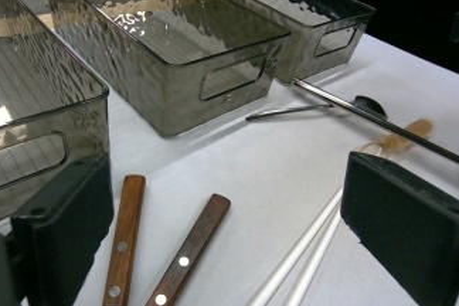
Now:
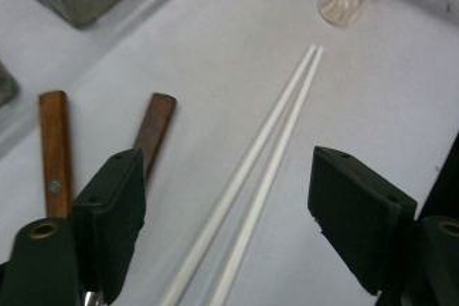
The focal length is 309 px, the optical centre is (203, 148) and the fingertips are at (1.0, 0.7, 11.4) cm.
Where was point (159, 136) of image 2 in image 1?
[213, 227]
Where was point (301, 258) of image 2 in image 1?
out of view
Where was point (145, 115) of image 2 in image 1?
[203, 209]
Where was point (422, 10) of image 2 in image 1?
[438, 177]
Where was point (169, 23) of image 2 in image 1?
[231, 147]
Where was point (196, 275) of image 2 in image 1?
out of view
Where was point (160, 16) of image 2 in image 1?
[225, 141]
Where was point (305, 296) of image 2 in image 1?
out of view
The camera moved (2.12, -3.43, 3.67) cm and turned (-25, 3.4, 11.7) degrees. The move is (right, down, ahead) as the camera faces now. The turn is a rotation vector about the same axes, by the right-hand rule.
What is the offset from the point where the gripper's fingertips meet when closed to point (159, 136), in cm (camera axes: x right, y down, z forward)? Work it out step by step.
In image 1: (213, 227)
Lens distortion: small
Corrected for the turn = (213, 227) rotated by (25, -3.4, -11.7) degrees = (196, 89)
Disparity in y = 89 - 136 = -47 px
Pixels from centre = 89 - 148 = -59 px
Depth = (focal length * move down - pixels from centre * move ahead) / disparity = (309 * (-3.43) - (-59) * 3.67) / (-47) = (-1059.87 - (-216.53)) / (-47) = -843.34 / (-47) = 17.9 cm
Right of the camera = (x - centre x) * depth / focal length = (159 - 203) * 17.9 / 309 = -2.5 cm
Down from the camera = (y - centre y) * depth / focal length = (136 - 148) * 17.9 / 309 = -0.7 cm
From the fingertips = (right, down, depth) - fingertips = (-2.5, -0.7, 17.9) - (1.0, 0.7, 11.4) = (-3.5, -1.4, 6.5) cm
Would the fingertips close on that exact spot? no
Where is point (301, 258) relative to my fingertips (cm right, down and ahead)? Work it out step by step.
In image 1: out of view, so can't triangulate
Estimated depth ≈ 16.9 cm
Right of the camera = (x - centre x) * depth / focal length = (301 - 203) * 16.9 / 309 = 5.4 cm
Down from the camera = (y - centre y) * depth / focal length = (258 - 148) * 16.9 / 309 = 6.0 cm
From the fingertips = (right, down, depth) - fingertips = (5.4, 6.0, 16.9) - (1.0, 0.7, 11.4) = (4.4, 5.3, 5.5) cm
Would the fingertips close on that exact spot? no
